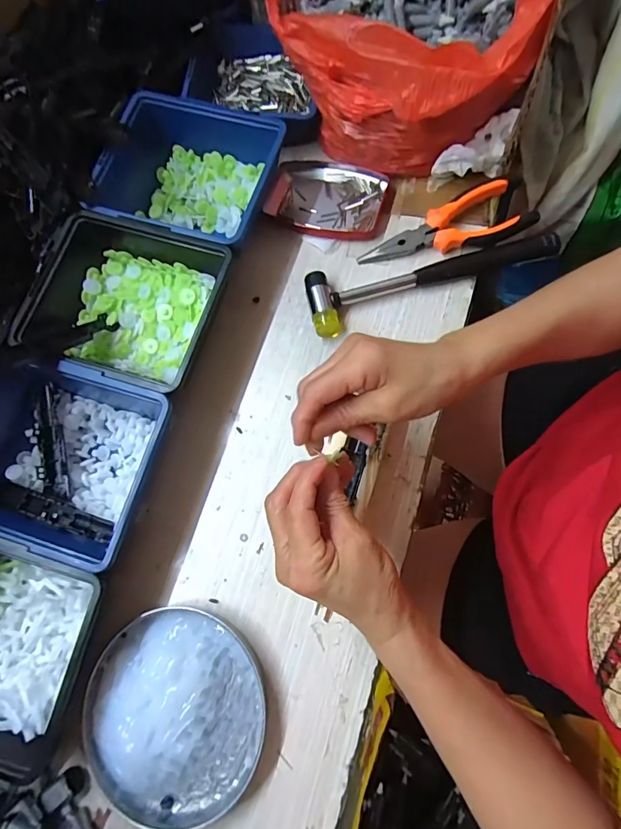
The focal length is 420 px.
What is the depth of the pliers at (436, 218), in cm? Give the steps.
Edges: (360, 256), (503, 198)
Real size across the line of sight ≈ 14.9 cm
Size in the image = √((503 - 360)² + (256 - 198)²) = 154 px
Depth = focal length · real size / size in the image = 420 · 14.9 / 154 = 40.6 cm
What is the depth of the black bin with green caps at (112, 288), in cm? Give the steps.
Edges: (39, 273), (207, 325)
Real size across the line of sight ≈ 16.4 cm
Size in the image = √((207 - 39)² + (325 - 273)²) = 176 px
Depth = focal length · real size / size in the image = 420 · 16.4 / 176 = 39.1 cm
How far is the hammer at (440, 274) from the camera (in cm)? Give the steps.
Edges: (305, 294), (558, 253)
Real size across the line of sight ≈ 23.9 cm
Size in the image = √((558 - 305)² + (294 - 253)²) = 256 px
Depth = focal length · real size / size in the image = 420 · 23.9 / 256 = 39.2 cm
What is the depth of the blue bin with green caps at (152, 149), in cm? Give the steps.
Edges: (99, 158), (264, 194)
Real size across the line of sight ≈ 17.2 cm
Size in the image = √((264 - 99)² + (194 - 158)²) = 169 px
Depth = focal length · real size / size in the image = 420 · 17.2 / 169 = 42.7 cm
